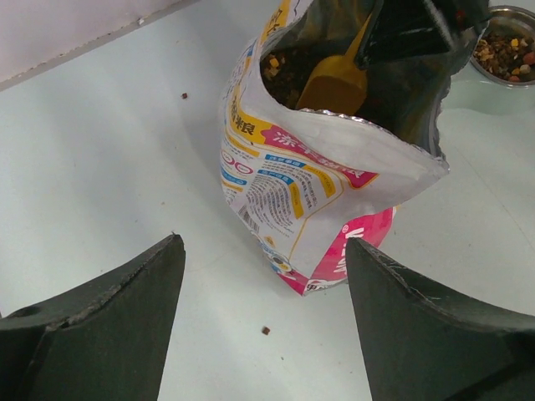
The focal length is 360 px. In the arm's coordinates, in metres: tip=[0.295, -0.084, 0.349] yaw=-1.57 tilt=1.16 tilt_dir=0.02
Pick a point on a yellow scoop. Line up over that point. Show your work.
Yellow scoop: pixel (333, 93)
Where the gripper would land: (275, 284)
Gap right in the image ≈ 0.063 m
Gap up in the image ≈ 0.172 m
Image right, in the arm's axes = (cos(yaw), sin(yaw)) = (cos(-1.57), sin(-1.57)) = (0.001, -1.000)
Image up, in the arm's axes = (-sin(yaw), cos(yaw)) = (1.000, 0.001)
Move = gap right * image right + gap up * image up = 0.063 * (0.001, -1.000) + 0.172 * (1.000, 0.001) = (0.172, -0.063) m
Goal = tip + move = (0.295, -0.084) + (0.172, -0.063) = (0.467, -0.147) m
Distance to move = sqrt(0.172^2 + (-0.063)^2) = 0.183 m
Lined up to begin with (within 0.02 m)? 0.183 >= 0.02, so no
